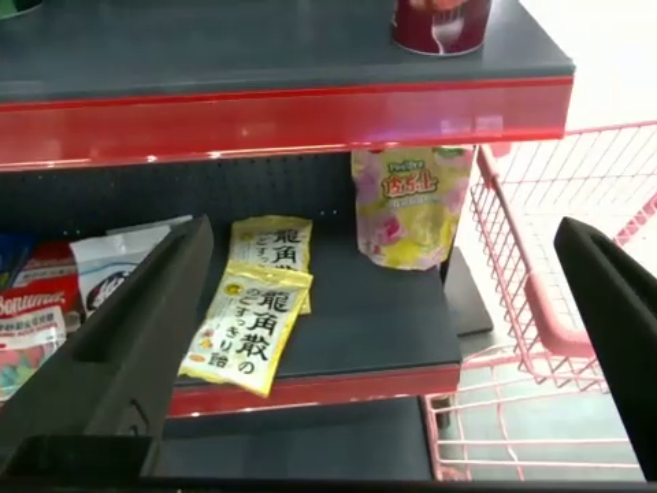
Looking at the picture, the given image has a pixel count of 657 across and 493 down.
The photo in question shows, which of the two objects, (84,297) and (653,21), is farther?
(653,21)

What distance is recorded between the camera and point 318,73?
0.278 meters

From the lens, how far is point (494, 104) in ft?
0.942

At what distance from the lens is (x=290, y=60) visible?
289 mm

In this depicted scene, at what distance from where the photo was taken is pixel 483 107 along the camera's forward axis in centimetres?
28.7

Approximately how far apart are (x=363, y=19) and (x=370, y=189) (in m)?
0.329

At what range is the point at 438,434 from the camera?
962 mm

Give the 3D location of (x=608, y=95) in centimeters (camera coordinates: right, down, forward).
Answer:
(121.9, -65.9, 190.7)

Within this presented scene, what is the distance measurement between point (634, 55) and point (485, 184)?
220.9cm

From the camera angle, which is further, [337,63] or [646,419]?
[337,63]

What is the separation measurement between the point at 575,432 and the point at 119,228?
3.385 feet

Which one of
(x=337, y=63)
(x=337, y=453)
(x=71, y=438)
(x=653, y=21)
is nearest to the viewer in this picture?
(x=71, y=438)

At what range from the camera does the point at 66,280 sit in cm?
67.0

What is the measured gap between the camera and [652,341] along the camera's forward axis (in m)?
0.082

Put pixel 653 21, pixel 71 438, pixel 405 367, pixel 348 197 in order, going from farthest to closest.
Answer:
pixel 653 21
pixel 348 197
pixel 405 367
pixel 71 438

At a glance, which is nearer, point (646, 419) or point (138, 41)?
point (646, 419)

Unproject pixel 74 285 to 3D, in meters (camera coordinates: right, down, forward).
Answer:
(-0.362, 0.056, 0.660)

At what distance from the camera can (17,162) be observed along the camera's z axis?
292mm

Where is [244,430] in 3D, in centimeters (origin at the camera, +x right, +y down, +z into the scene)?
(-17.3, 38.3, 94.3)

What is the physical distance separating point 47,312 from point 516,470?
3.061 feet

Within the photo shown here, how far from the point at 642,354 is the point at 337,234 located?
26.20 inches

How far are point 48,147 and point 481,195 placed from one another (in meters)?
0.501

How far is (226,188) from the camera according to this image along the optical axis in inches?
28.52
